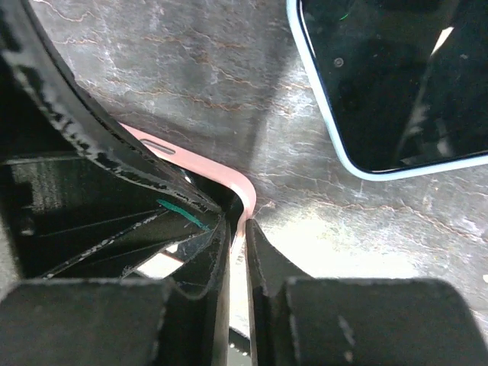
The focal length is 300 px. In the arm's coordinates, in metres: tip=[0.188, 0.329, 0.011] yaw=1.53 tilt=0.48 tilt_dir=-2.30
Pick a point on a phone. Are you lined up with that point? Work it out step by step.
Phone: pixel (397, 72)
Going straight down, the gripper lands at: (238, 225)
Gap right in the image ≈ 0.053 m
Gap up in the image ≈ 0.079 m
Image right, in the arm's axes = (cos(yaw), sin(yaw)) = (cos(1.53), sin(1.53)) = (0.041, 0.999)
Image up, in the arm's axes = (-sin(yaw), cos(yaw)) = (-0.999, 0.041)
Move = gap right · image right + gap up · image up = 0.053 · (0.041, 0.999) + 0.079 · (-0.999, 0.041) = (-0.077, 0.056) m
Target = tip + move = (0.188, 0.329) + (-0.077, 0.056) = (0.111, 0.385) m
Length of the move = √((-0.077)² + 0.056²) = 0.095 m
Lined up (within 0.02 m)? 0.095 ≥ 0.02, so no
